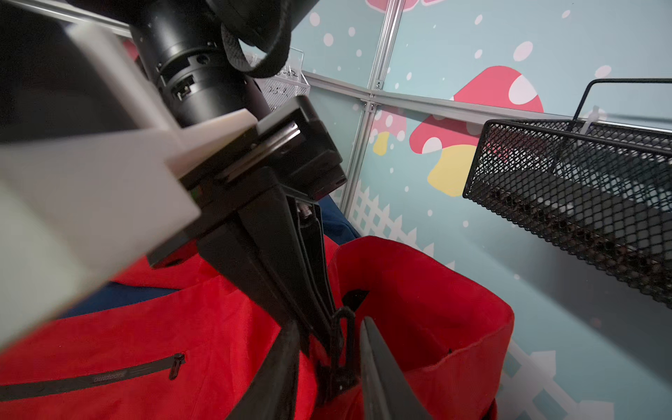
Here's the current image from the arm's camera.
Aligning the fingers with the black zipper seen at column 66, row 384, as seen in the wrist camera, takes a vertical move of 20.5 cm down.
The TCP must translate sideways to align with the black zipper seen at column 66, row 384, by 30.4 cm left.
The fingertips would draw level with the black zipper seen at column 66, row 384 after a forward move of 8.9 cm.
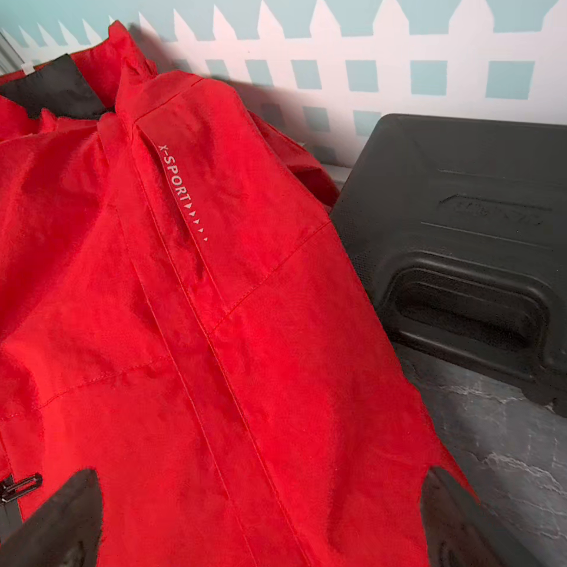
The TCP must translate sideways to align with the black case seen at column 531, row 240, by 17.6 cm right.
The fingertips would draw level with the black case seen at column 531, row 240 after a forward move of 18.1 cm.
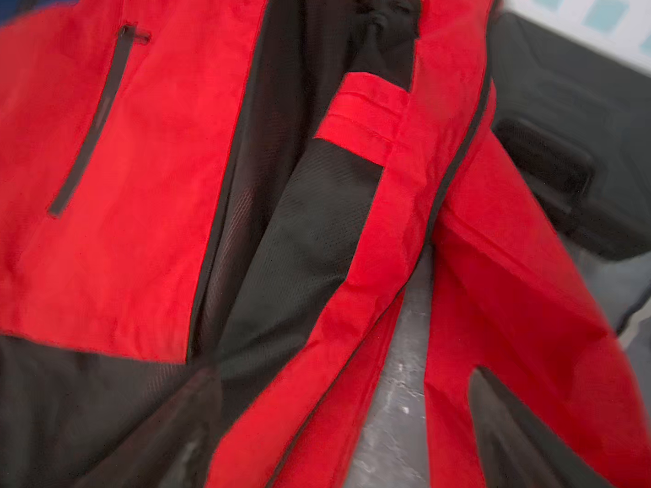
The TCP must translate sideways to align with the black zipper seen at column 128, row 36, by 21.2 cm left.
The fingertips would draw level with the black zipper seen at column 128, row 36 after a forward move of 27.3 cm.
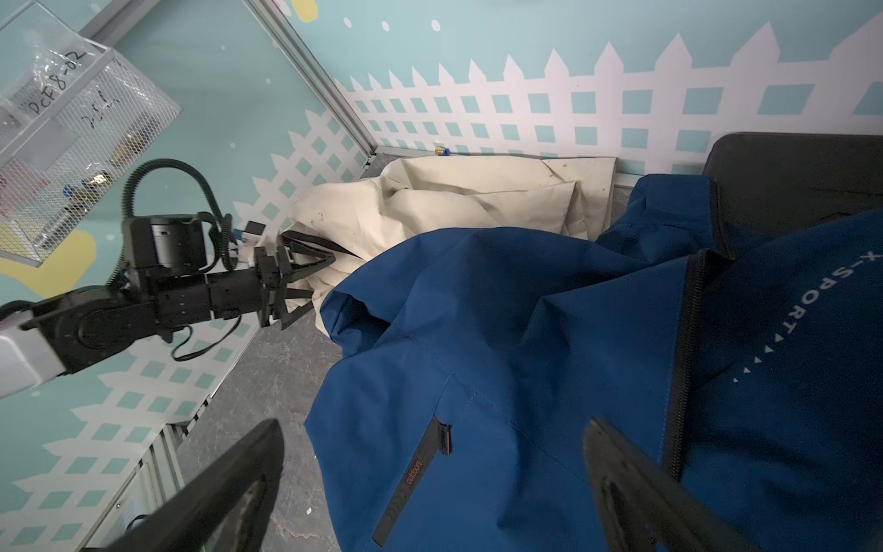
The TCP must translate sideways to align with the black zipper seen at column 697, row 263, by 17.4 cm right.
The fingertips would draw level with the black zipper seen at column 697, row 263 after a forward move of 12.4 cm.
